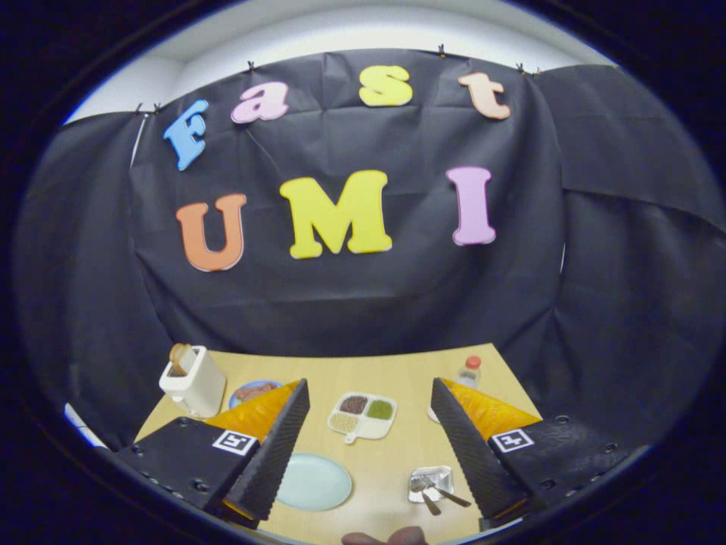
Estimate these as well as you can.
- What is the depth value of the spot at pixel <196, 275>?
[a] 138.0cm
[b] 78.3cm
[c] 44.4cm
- b
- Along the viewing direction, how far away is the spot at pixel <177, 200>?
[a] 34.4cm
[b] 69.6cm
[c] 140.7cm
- b
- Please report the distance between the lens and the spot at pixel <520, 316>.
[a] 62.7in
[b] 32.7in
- b
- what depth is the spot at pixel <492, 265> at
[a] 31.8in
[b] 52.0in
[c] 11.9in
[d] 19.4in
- a
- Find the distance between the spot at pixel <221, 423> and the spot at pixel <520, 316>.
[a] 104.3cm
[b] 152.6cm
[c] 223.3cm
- a
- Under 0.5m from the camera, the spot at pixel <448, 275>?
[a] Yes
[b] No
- b
